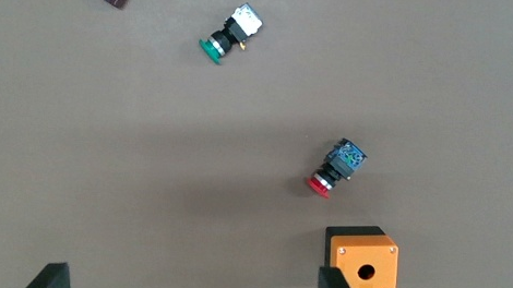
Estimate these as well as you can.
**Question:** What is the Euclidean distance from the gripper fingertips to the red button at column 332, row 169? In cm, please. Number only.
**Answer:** 41.6

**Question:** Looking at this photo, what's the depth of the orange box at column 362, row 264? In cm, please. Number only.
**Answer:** 52.9

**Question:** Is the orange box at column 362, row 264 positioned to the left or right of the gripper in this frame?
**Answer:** right

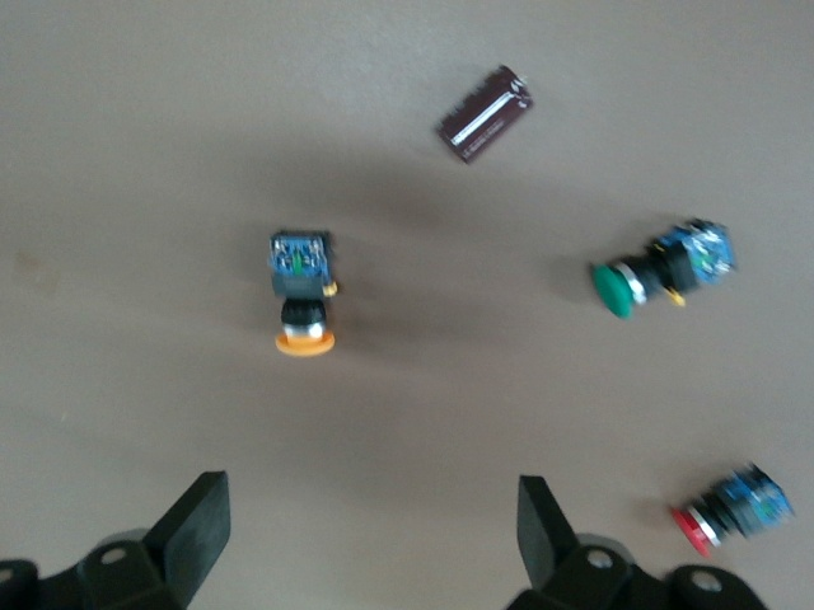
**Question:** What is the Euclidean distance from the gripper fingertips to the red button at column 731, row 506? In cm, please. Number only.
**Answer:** 35.2

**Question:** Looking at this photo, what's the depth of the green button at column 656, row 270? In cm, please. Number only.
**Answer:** 31.3

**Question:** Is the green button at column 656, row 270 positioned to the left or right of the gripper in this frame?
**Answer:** right

